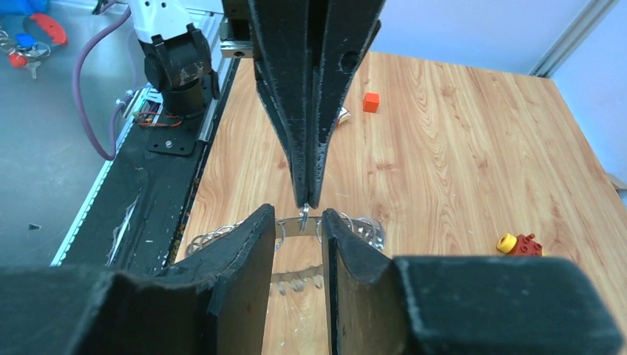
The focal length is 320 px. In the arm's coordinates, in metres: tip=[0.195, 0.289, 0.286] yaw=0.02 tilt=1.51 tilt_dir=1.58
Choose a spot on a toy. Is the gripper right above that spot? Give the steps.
Toy: pixel (521, 245)
Spot straight below the gripper: (269, 327)
Gap right in the picture ≈ 0.335 m
Gap up in the picture ≈ 0.105 m
Picture right, in the arm's axes = (cos(yaw), sin(yaw)) = (cos(0.02), sin(0.02)) = (1.000, 0.020)
Picture up, in the arm's axes = (-sin(yaw), cos(yaw)) = (-0.020, 1.000)
Move = gap right · picture right + gap up · picture up = 0.335 · (1.000, 0.020) + 0.105 · (-0.020, 1.000) = (0.333, 0.112) m
Target = tip + move = (0.195, 0.289) + (0.333, 0.112) = (0.528, 0.401) m
Length of the move = √(0.333² + 0.112²) = 0.351 m
Lined up (within 0.02 m)? 0.351 ≥ 0.02, so no
